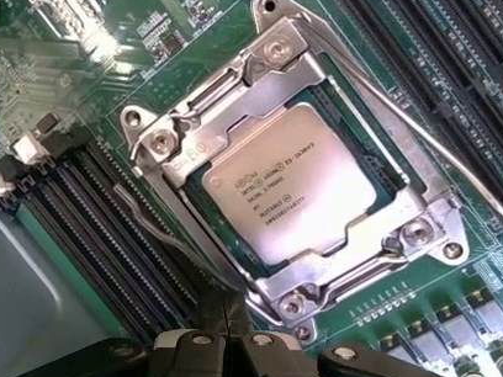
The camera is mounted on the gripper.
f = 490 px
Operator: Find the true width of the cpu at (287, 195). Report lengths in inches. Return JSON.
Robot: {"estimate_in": 1.7}
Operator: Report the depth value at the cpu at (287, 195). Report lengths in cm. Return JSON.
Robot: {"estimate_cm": 15.2}
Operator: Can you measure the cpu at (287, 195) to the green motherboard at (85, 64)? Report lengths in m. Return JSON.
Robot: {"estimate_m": 0.080}
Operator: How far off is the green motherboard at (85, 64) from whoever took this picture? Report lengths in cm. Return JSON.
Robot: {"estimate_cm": 16.5}
